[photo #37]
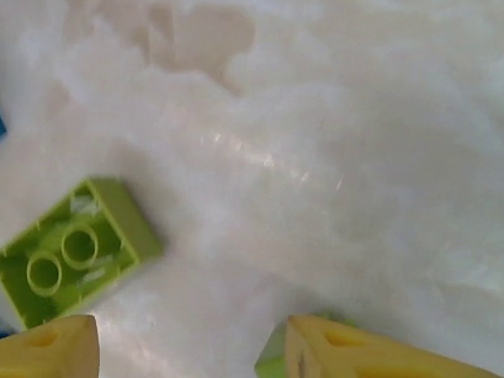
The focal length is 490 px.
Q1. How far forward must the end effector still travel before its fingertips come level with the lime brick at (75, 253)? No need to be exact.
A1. Something like 57 millimetres.

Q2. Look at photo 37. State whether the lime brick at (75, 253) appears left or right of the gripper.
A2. Left, as far as I can tell.

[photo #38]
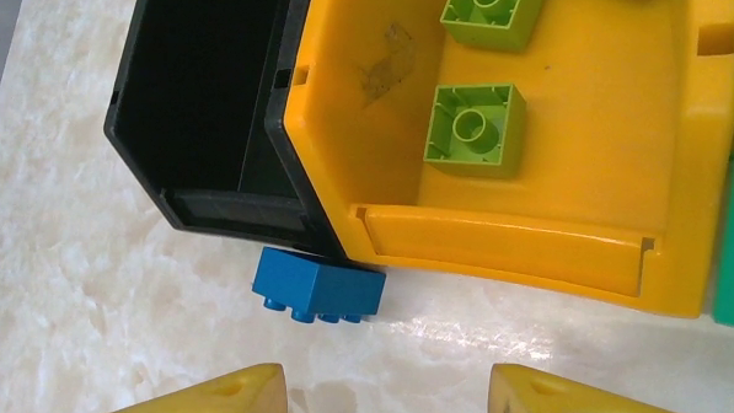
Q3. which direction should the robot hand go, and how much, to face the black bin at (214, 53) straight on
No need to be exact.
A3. Move 93 millimetres to the left and 33 millimetres up.

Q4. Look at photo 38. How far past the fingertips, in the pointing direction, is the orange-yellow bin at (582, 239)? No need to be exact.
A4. 49 millimetres.

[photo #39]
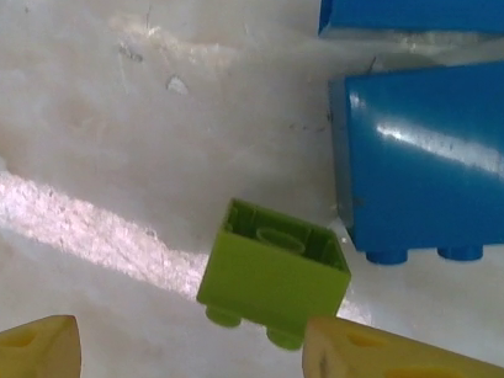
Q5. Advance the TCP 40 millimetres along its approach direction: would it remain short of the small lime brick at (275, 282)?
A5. No.

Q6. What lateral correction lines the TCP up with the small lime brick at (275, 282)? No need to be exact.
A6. Close to 19 millimetres to the right.

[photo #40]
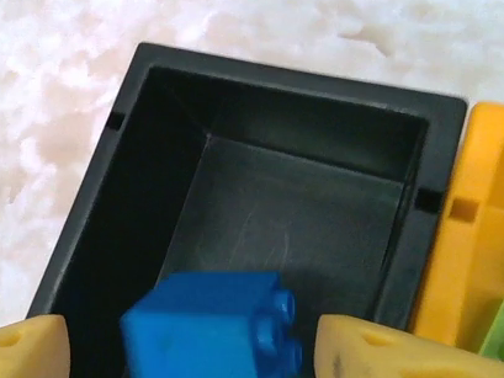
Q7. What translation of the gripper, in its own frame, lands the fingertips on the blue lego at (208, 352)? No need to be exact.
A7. Looks like 5 millimetres to the right, 36 millimetres down and 30 millimetres forward.

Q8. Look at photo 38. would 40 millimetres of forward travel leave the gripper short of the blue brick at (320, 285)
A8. Yes.

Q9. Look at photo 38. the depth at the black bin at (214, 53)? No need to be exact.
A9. Roughly 263 millimetres.

